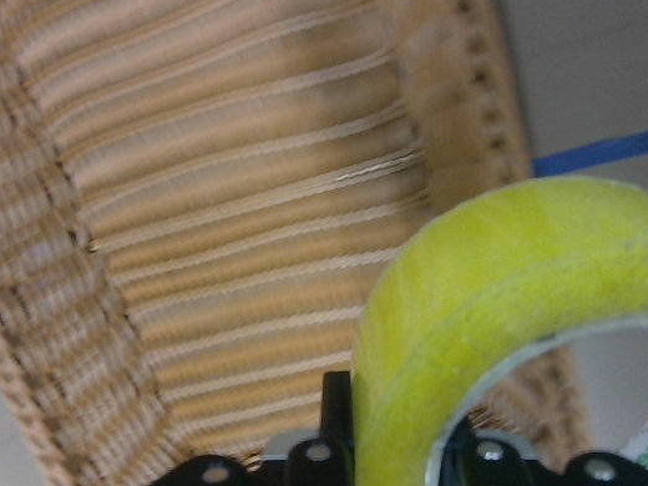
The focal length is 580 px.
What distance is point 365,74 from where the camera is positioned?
242mm

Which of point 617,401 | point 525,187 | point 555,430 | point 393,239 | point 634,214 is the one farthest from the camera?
point 617,401

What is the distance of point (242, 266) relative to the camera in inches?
11.14

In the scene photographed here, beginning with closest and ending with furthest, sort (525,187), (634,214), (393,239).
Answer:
(634,214)
(525,187)
(393,239)

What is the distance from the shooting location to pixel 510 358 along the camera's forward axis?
0.107 m

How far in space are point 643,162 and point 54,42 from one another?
0.271 metres

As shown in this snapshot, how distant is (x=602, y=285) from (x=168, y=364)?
254 mm

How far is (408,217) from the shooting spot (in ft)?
0.838

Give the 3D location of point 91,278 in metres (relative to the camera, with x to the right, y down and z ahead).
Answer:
(-0.117, 0.018, 0.300)

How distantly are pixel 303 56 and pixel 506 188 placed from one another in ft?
0.453

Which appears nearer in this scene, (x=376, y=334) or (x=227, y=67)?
(x=376, y=334)

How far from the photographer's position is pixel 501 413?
0.755 ft

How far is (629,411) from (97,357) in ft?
0.885

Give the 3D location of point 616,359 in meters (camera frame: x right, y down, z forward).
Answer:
(0.143, 0.057, 0.278)

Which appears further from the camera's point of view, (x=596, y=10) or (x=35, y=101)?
(x=35, y=101)

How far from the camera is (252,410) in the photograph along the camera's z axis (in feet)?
1.004

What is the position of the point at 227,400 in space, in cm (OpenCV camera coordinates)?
(-5.1, 8.4, 30.8)

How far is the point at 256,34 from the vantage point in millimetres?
253

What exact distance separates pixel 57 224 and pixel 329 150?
140 millimetres

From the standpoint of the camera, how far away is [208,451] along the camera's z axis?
0.322 m

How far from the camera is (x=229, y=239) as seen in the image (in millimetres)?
281

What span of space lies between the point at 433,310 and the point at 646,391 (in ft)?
0.741

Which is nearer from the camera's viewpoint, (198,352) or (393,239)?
(393,239)
